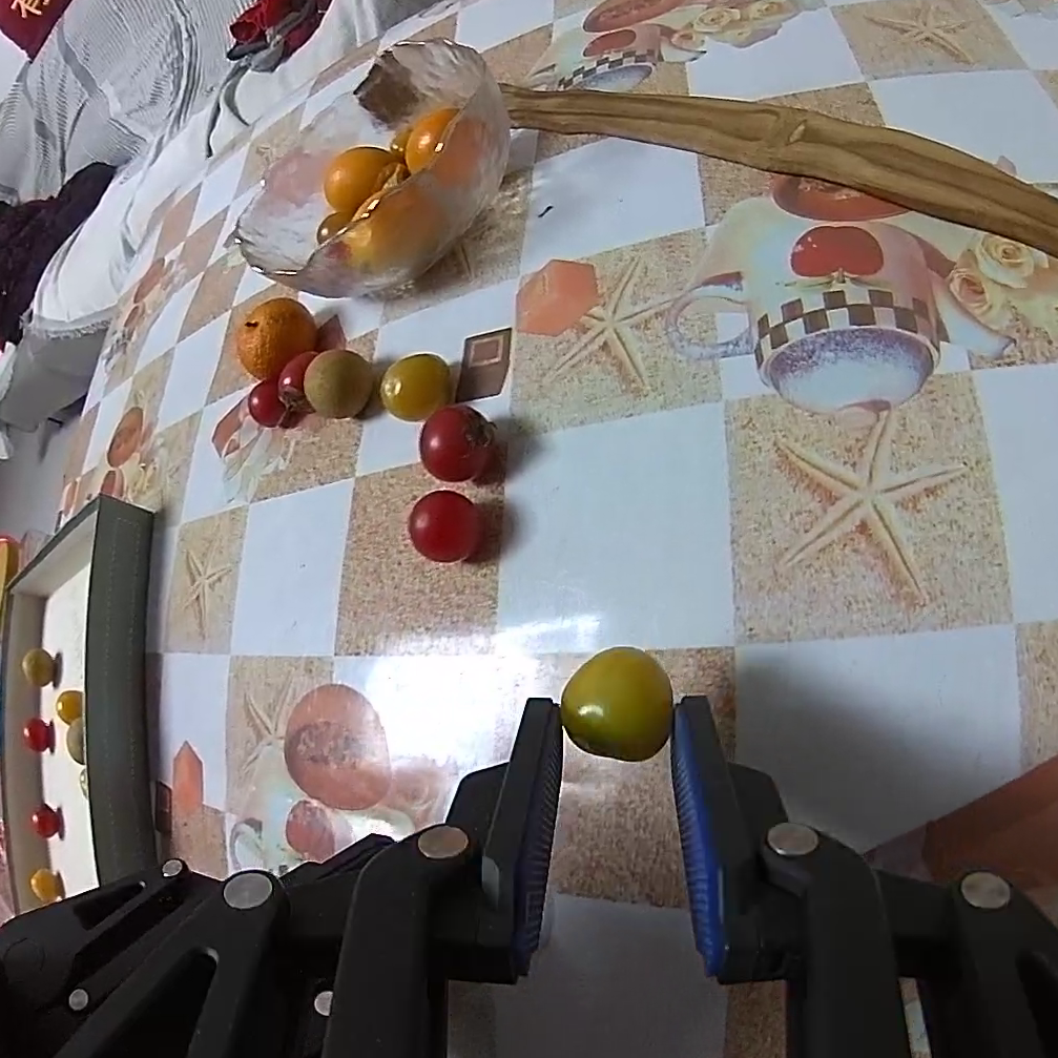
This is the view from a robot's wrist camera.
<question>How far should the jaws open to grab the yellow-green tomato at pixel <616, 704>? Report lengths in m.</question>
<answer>roughly 0.021m</answer>
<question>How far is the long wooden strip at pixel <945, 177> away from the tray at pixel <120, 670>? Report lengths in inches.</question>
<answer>roughly 15.1in</answer>
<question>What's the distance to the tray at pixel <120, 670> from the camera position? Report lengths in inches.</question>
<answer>roughly 9.6in</answer>
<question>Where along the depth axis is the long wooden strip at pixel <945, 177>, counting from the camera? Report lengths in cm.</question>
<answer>roughly 14.2cm</answer>
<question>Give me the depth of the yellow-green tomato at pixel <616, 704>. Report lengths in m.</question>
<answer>roughly 0.116m</answer>
